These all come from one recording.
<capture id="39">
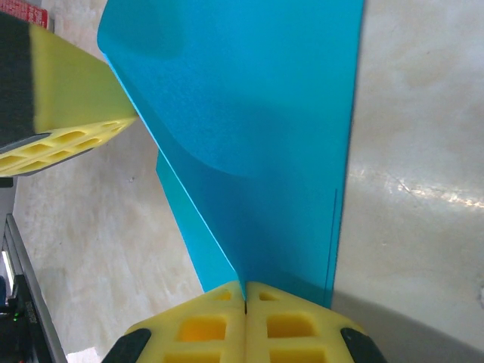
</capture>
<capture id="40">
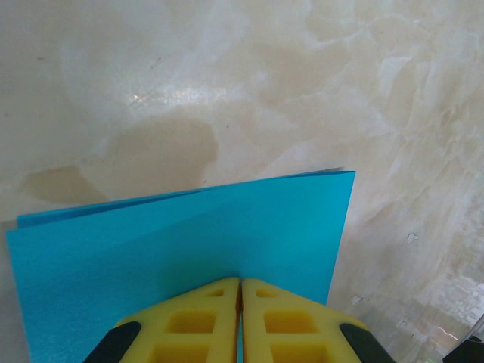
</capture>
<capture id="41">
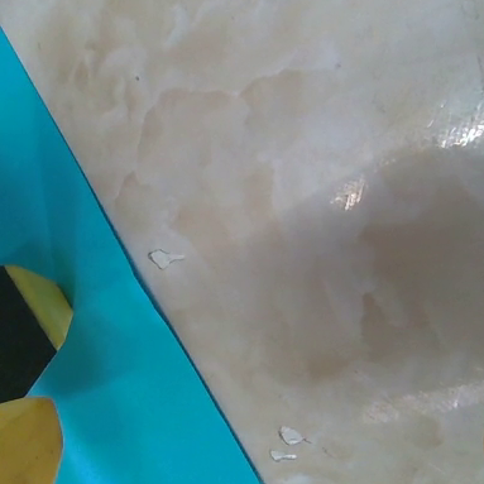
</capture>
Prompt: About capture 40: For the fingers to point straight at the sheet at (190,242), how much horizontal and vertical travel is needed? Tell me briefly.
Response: The offset is 1.3 centimetres to the left and 2.5 centimetres up.

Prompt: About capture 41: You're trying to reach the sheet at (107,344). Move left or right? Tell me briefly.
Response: Left!

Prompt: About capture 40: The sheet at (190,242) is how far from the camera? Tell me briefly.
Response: Roughly 7.7 centimetres.

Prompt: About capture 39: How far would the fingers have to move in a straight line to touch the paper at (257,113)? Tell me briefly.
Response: My estimate: 5.8 centimetres.

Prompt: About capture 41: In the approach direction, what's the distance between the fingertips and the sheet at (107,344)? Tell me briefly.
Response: Around 9.4 centimetres to go.

